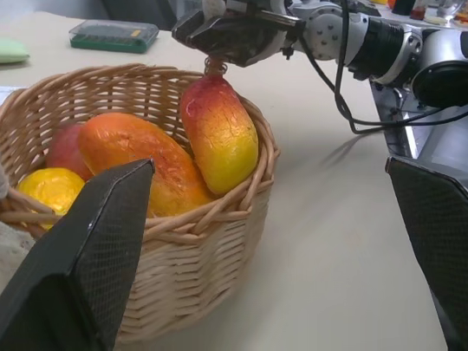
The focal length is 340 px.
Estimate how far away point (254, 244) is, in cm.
22.3
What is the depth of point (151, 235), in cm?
15.3
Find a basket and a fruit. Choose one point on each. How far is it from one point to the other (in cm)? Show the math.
Basket: pixel (196, 251), depth ≈ 17.4 cm
Fruit: pixel (219, 127), depth ≈ 22.3 cm
Offset in the image plane ≈ 6.6 cm
Depth offset = 22.3 − 17.4 = 4.9 cm
Total distance = √(offset in the image plane² + depth offset²) = √(6.6² + 4.9²) = 8.2 cm
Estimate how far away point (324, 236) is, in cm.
28.2
